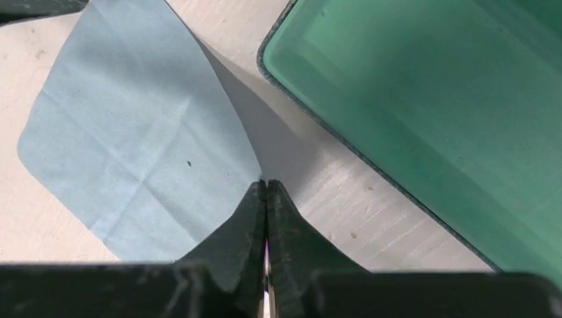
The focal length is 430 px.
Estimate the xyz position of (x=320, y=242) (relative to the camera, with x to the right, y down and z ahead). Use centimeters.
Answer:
(0.8, 1.8, 9.2)

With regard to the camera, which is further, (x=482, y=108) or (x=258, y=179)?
(x=258, y=179)

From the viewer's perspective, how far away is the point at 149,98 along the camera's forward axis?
19.4 centimetres

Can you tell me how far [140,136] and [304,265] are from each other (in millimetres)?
149

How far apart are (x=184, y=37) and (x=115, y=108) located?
2.13 inches

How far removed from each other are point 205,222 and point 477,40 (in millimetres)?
142

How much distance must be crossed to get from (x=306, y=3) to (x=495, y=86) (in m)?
0.071

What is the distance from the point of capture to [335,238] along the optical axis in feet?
0.621

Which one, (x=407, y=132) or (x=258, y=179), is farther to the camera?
(x=258, y=179)

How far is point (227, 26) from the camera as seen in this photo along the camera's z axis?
0.170 m

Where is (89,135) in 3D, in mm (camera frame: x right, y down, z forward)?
(-99, -12, 215)

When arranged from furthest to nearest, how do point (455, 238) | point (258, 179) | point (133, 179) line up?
point (133, 179) > point (258, 179) > point (455, 238)

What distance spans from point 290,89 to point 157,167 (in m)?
0.088

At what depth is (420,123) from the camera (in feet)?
0.516

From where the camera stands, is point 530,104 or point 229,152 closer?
point 530,104

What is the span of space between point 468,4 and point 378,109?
0.046 meters

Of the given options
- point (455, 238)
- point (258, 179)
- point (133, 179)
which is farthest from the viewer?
point (133, 179)

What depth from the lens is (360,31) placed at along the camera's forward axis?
153 mm

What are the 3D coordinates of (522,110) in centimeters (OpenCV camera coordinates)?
(8.2, -1.7, 14.4)

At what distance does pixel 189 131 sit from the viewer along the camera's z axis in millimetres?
193

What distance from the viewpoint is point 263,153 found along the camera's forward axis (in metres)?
0.185

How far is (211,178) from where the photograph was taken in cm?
19.9

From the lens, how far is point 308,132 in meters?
0.175
